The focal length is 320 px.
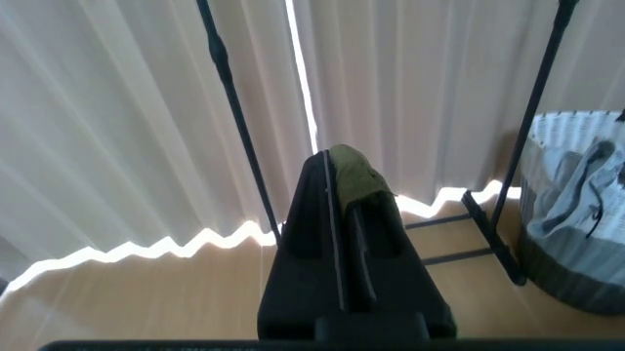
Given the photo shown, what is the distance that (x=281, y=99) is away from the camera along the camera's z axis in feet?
3.09

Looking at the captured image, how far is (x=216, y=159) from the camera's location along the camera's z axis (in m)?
1.07

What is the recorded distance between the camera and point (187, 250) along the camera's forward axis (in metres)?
1.33

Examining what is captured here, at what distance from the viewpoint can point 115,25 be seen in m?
0.75

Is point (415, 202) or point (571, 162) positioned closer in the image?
point (571, 162)

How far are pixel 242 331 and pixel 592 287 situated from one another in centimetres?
103.0

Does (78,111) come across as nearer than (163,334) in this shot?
Yes

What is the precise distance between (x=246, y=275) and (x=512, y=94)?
3.585 feet

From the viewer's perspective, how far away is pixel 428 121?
101.3 cm

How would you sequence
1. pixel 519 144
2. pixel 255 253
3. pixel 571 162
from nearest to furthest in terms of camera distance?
pixel 571 162 → pixel 519 144 → pixel 255 253

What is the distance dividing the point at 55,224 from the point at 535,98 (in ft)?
5.38

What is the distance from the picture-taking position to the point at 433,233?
47.10 inches

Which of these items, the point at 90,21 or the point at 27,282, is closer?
the point at 90,21

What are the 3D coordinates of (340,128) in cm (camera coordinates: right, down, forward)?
(10.5, -14.6, 102.5)

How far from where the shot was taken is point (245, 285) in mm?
1179

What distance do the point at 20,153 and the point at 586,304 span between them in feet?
5.73

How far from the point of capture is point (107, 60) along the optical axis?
0.84 metres

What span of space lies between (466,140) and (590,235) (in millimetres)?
470

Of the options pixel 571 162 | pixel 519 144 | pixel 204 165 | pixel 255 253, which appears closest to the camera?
pixel 571 162

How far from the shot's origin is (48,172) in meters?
1.05

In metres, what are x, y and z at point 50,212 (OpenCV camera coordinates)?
(-0.945, 0.143, 1.179)

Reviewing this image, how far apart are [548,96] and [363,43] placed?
2.095ft

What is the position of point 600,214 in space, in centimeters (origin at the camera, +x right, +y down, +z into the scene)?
(61.6, 8.8, 66.6)
